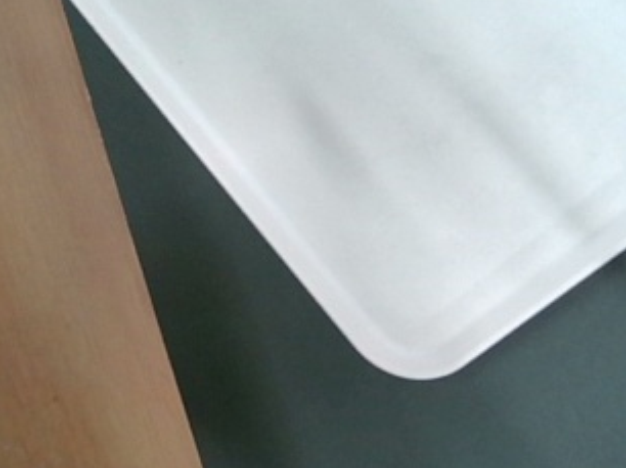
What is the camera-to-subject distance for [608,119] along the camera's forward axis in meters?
0.30

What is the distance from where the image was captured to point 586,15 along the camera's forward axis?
0.956ft

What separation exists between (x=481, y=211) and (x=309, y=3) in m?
0.11

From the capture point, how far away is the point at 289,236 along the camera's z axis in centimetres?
35.9

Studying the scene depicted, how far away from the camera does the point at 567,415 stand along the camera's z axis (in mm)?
330

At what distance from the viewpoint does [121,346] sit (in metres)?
0.20

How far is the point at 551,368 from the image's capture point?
1.078 ft

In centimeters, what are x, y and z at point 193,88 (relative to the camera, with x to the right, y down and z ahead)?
(-5.5, -6.7, 36.4)

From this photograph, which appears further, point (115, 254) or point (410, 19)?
point (410, 19)

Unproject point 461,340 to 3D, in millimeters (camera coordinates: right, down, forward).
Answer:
(64, 46, 338)

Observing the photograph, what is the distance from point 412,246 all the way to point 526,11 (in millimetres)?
106

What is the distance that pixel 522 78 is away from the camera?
305mm

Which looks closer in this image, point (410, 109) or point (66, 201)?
point (66, 201)

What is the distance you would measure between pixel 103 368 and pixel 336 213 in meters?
0.17

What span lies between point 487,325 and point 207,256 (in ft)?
0.46

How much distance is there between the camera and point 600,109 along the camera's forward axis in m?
0.30

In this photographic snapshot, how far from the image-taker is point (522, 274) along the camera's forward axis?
1.058 ft

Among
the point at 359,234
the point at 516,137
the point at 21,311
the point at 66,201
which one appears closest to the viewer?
the point at 21,311

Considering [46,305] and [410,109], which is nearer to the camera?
[46,305]

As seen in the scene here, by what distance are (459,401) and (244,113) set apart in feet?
0.53

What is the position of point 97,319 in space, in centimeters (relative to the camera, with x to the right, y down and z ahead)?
(-5.3, 2.1, 19.4)

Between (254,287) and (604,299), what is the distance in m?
0.16

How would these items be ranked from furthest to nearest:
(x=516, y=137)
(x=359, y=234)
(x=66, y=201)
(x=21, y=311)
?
(x=359, y=234) → (x=516, y=137) → (x=66, y=201) → (x=21, y=311)
